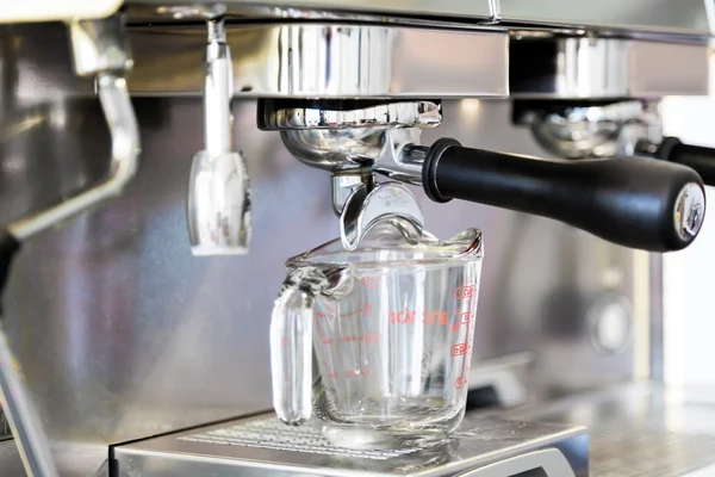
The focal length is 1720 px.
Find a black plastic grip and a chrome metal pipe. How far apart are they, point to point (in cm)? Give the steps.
Black plastic grip: pixel (574, 192), depth ≈ 69.4 cm
Chrome metal pipe: pixel (218, 162), depth ≈ 67.8 cm
Offset across the image ≈ 14.3 cm
Depth offset = 69.4 - 67.8 = 1.6 cm
Distance = √(offset across the image² + depth offset²) = √(14.3² + 1.6²) = 14.4 cm
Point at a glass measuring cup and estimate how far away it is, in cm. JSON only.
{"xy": [378, 336], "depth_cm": 77.3}
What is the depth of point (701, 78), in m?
0.968
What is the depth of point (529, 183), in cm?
70.8
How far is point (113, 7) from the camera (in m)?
0.652
